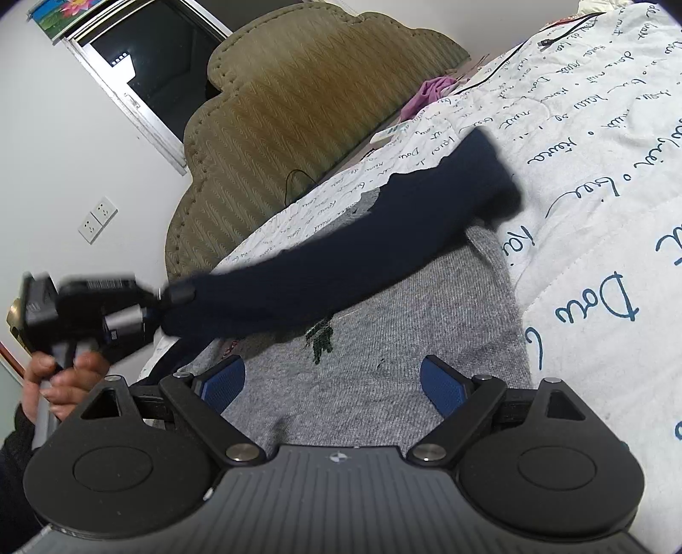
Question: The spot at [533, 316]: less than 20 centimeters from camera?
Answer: Yes

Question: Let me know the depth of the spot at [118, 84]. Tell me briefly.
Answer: Close to 85.1 centimeters.

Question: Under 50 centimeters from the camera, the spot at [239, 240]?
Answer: No

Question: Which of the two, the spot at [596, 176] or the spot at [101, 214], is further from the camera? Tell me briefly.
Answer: I'd go with the spot at [101, 214].

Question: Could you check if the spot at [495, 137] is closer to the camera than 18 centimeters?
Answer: No

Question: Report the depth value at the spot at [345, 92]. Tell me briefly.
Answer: Estimated at 118.5 centimeters.

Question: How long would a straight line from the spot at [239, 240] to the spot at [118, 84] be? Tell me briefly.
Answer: roughly 88.5 centimeters

